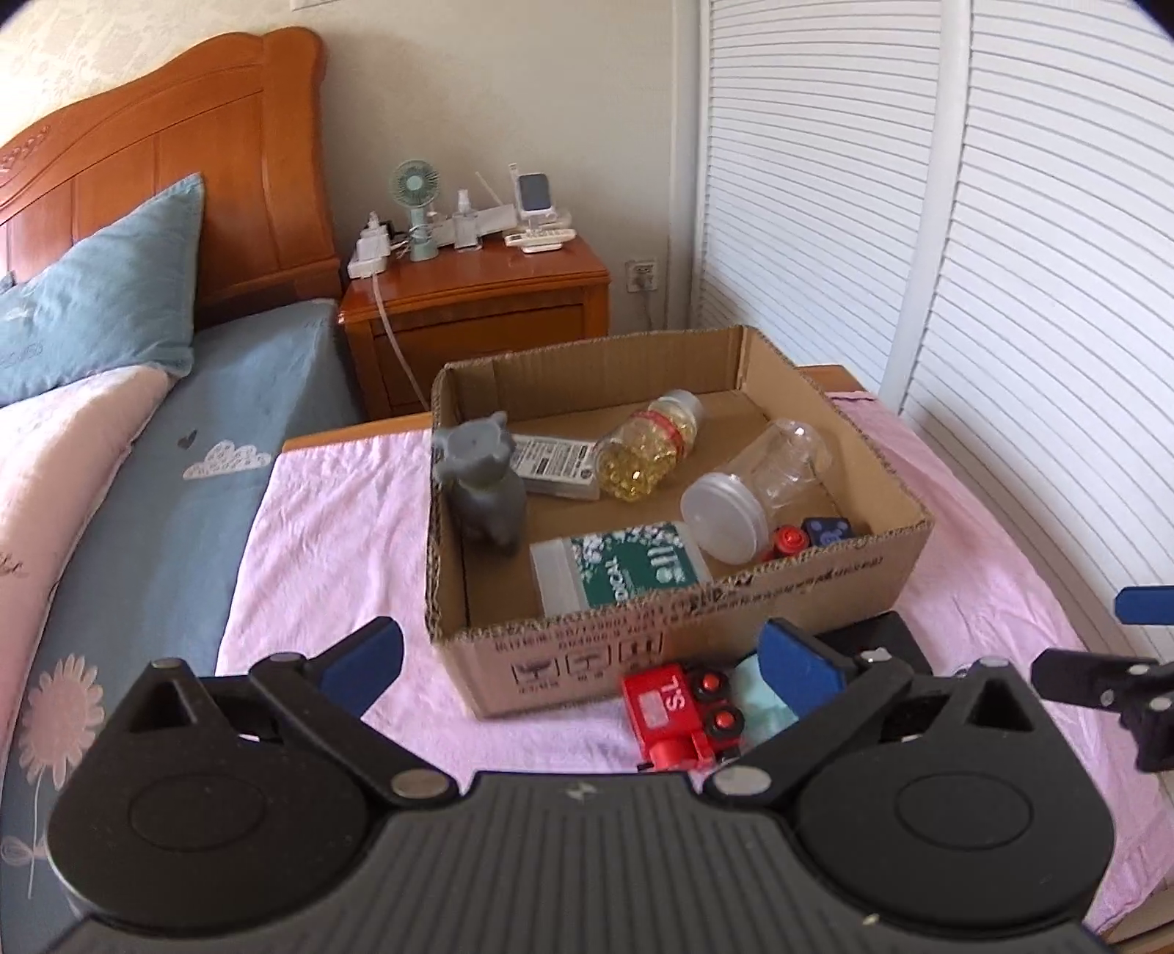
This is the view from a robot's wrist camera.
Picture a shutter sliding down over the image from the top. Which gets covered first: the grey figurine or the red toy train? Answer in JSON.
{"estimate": "the grey figurine"}

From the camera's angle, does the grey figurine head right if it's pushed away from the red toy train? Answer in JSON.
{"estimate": "no"}

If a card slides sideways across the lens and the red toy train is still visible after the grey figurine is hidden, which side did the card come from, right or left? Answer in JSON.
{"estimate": "left"}

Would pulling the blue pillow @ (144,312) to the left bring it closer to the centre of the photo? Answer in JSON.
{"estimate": "no"}

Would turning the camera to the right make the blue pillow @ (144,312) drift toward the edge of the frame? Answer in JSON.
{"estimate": "yes"}

